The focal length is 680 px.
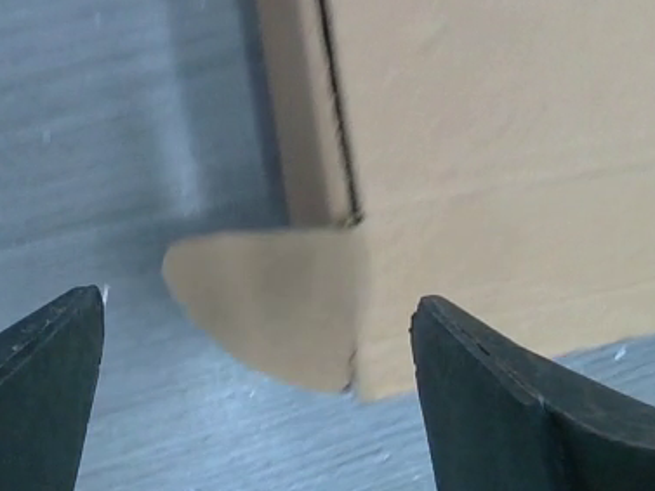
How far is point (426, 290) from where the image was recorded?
19.1cm

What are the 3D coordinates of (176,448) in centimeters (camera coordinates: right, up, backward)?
(-5.3, -7.1, -23.5)

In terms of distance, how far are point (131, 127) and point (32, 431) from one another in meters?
0.139

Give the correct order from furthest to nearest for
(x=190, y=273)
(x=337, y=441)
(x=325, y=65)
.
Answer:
1. (x=337, y=441)
2. (x=190, y=273)
3. (x=325, y=65)

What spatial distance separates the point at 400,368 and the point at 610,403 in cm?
10.6

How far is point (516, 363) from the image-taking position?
0.105m

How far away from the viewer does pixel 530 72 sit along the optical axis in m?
0.192

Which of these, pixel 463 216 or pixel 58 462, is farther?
pixel 463 216

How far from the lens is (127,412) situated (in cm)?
22.9

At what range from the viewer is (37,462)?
0.346 feet

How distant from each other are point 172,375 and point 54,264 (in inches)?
2.17

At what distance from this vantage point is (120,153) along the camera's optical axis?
0.221 m

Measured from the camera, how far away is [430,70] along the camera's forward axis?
184 mm

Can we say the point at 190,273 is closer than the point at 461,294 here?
No

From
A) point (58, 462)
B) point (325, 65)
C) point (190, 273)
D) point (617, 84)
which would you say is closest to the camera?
point (58, 462)

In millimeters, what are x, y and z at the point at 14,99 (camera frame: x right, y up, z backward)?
(-101, 47, -210)

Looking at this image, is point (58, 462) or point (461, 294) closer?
point (58, 462)

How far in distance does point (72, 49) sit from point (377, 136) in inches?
4.25

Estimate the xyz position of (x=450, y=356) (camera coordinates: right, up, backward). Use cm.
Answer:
(2.1, -1.9, -12.2)

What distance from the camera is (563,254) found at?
0.203 metres

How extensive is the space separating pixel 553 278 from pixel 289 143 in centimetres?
8.9

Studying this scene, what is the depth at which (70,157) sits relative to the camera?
0.217 meters

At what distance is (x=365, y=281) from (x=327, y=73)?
0.184 feet
